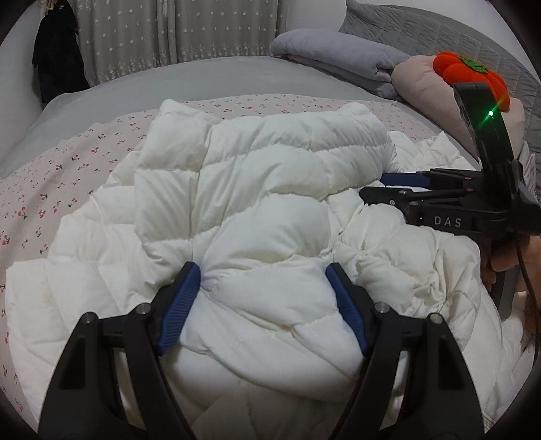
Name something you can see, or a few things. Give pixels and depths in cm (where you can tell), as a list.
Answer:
- folded grey blanket (338, 58): 59.4 cm
- orange pumpkin cushion (473, 78)
- cherry-print sheet (51, 176)
- grey bedspread (189, 78): 52.4 cm
- large white quilted puffer garment (257, 176): 11.3 cm
- beige pillow (419, 85): 44.2 cm

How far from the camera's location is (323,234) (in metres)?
0.11

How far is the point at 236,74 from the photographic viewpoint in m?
0.55

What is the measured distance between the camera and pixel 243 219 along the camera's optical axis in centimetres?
10.5

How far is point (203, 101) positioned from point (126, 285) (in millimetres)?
343

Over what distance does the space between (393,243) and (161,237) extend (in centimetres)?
12.8

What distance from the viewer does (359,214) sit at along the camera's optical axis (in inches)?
5.23

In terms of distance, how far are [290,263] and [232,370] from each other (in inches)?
2.12

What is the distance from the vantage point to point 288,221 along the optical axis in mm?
102

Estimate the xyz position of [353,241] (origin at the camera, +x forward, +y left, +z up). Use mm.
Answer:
(117, -55, -15)

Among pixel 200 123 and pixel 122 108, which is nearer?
pixel 200 123

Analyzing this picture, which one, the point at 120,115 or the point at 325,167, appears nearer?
the point at 325,167

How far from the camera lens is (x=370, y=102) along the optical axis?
46.6cm

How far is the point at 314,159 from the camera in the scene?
0.424 ft

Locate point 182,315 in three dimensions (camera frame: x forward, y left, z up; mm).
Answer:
(75, 33, -41)

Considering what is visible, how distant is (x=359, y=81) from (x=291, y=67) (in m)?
0.30

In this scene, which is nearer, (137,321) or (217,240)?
(137,321)

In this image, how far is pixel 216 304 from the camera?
0.277 feet
